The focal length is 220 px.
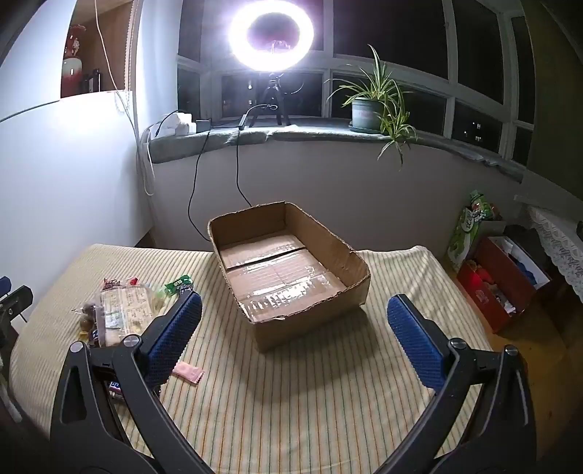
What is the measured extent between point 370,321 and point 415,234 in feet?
1.95

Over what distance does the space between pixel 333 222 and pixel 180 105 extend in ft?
3.33

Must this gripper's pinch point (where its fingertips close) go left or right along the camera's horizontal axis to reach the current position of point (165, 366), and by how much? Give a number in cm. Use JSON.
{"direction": "left", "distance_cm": 5.0}

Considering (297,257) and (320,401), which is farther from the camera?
(297,257)

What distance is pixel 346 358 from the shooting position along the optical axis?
0.23 meters

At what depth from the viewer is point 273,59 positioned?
57.4cm

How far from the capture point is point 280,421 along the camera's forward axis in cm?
16.4

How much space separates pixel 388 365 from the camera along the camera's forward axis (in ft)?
0.71

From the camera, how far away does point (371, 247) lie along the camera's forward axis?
2.541 feet

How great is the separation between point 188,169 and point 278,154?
0.29m

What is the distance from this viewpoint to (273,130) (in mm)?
598

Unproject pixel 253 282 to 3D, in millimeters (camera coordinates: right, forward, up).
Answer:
(-63, 345, -82)

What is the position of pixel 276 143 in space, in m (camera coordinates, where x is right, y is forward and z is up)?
(-0.048, 0.607, 0.247)

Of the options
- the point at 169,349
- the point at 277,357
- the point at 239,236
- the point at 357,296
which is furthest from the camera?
the point at 239,236

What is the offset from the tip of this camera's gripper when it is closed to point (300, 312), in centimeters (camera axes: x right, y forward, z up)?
(0.7, 9.3, -4.9)

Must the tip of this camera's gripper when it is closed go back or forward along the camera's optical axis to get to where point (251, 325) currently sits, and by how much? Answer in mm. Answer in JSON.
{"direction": "forward", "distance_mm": 82}

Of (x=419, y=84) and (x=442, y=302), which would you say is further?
(x=419, y=84)

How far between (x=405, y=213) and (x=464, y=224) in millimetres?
267

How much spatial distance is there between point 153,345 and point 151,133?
816mm

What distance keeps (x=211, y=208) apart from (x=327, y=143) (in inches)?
16.57

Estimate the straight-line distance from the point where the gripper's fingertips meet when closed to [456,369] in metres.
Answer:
0.10

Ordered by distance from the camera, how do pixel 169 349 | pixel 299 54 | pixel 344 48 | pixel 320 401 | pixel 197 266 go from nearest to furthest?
pixel 169 349 < pixel 320 401 < pixel 197 266 < pixel 299 54 < pixel 344 48

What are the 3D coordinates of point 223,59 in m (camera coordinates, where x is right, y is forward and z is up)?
(-0.429, 1.027, 1.039)

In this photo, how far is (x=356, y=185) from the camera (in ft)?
2.18

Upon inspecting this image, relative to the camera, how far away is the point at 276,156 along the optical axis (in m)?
0.63

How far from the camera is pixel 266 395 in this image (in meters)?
0.19

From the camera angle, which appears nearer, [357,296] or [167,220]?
[357,296]
